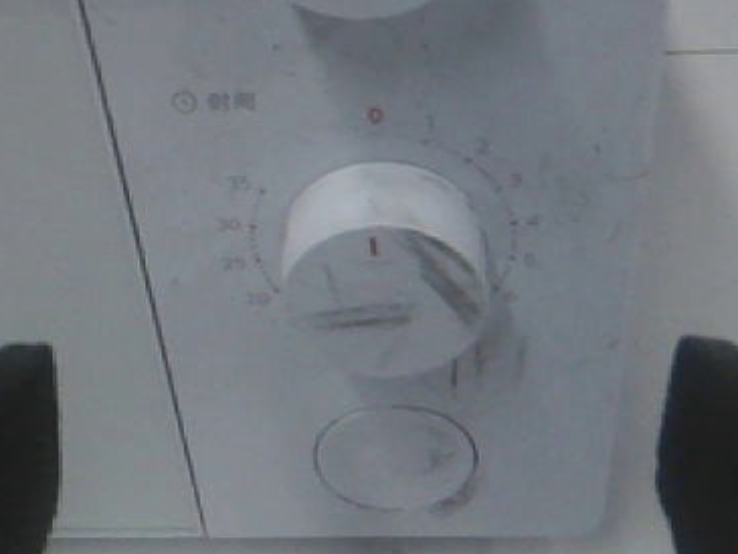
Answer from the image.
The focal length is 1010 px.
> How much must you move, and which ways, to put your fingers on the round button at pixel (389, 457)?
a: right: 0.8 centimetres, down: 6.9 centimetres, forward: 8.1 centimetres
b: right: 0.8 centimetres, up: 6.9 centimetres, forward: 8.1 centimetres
a
